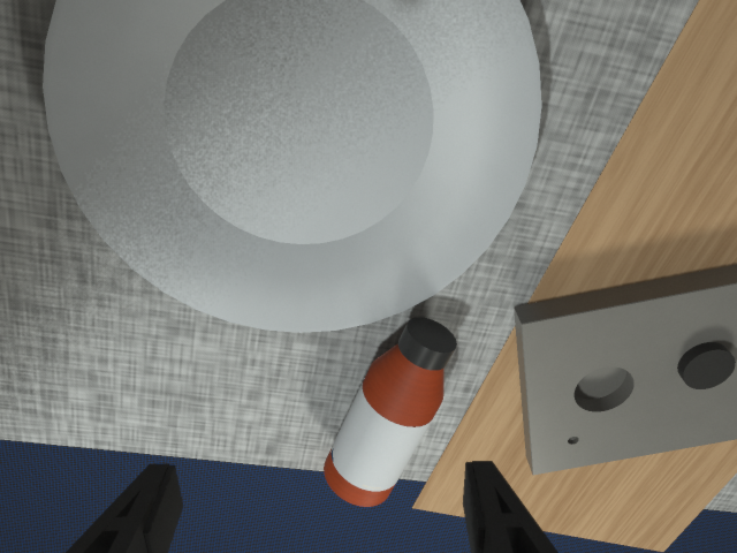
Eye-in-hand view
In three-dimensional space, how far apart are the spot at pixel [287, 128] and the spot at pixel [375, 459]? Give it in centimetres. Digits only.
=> 19.3
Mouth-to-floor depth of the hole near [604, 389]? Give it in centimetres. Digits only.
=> 1.2
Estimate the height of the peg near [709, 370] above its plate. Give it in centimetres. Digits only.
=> 0.7
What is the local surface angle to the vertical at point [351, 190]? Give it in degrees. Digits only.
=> 90
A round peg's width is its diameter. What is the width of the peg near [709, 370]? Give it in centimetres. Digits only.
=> 3.1
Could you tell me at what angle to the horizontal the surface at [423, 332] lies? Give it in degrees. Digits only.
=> 90
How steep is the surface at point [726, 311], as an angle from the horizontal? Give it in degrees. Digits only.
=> 0
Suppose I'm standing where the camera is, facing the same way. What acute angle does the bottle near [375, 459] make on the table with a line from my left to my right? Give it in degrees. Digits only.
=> 70
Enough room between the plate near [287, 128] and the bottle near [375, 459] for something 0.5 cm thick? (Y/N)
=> Y
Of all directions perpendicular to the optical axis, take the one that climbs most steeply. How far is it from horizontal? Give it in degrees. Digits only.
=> 32
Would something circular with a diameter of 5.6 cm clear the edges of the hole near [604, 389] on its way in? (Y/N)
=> N
